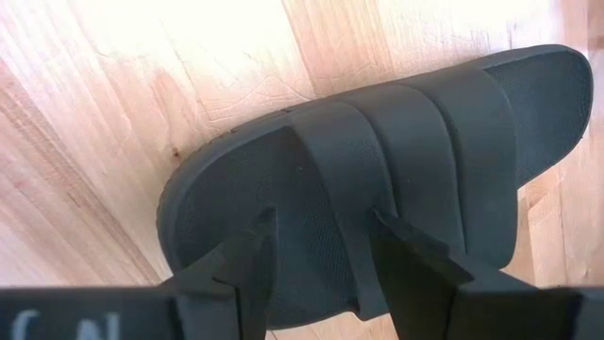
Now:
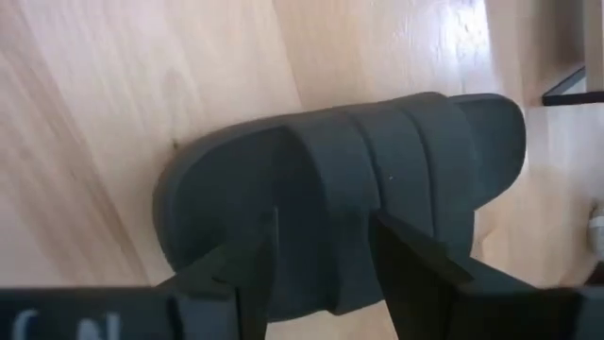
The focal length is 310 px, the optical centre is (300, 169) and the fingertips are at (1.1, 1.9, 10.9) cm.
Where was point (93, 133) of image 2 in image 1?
[87, 153]
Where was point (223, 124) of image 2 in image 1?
[226, 126]
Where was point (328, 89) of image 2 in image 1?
[346, 70]
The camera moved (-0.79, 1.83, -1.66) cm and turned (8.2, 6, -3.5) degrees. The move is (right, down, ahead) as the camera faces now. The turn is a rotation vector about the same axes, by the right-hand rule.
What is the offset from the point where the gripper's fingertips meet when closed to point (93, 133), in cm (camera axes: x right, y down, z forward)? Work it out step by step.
In image 1: (87, 153)
Lens distortion: small
With the camera's turn undone = (87, 153) rotated by (-8.2, -6, 3.5) degrees = (35, 183)
Shift in x = 35 − 93 = -58 px
Pixels from centre = 35 − 300 = -265 px
Depth = (focal length × move right − pixels from centre × move ahead) ÷ shift = (310 × (-0.79) − (-265) × (-1.66)) ÷ (-58) = (-244.9 − 439.9) ÷ (-58) = -684.8 ÷ (-58) = 11.8 cm
Right of the camera = (x − centre x) × depth ÷ focal length = (93 − 300) × 11.8 ÷ 310 = -7.9 cm
Down from the camera = (y − centre y) × depth ÷ focal length = (133 − 169) × 11.8 ÷ 310 = -1.4 cm
From the fingertips = (right, down, depth) − fingertips = (-7.9, -1.4, 11.8) − (1.1, 1.9, 10.9) = (-9.0, -3.3, 0.9) cm
If I closed now, would that point be between the fingertips? no
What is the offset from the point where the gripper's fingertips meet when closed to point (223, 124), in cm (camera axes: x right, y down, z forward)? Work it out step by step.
In image 1: (226, 126)
Lens distortion: small
With the camera's turn undone = (226, 126) rotated by (-8.2, -6, 3.5) degrees = (193, 165)
Shift in y = 165 − 124 = 41 px
Pixels from centre = 165 − 169 = -4 px
Depth = (focal length × move down − pixels from centre × move ahead) ÷ shift = (310 × 1.83 − (-4) × (-1.66)) ÷ 41 = (567.3 − 6.64) ÷ 41 = 560.66 ÷ 41 = 13.7 cm
Right of the camera = (x − centre x) × depth ÷ focal length = (223 − 300) × 13.7 ÷ 310 = -3.4 cm
Down from the camera = (y − centre y) × depth ÷ focal length = (124 − 169) × 13.7 ÷ 310 = -2.0 cm
From the fingertips = (right, down, depth) − fingertips = (-3.4, -2.0, 13.7) − (1.1, 1.9, 10.9) = (-4.5, -3.9, 2.8) cm
If I closed now, would that point be between the fingertips? no
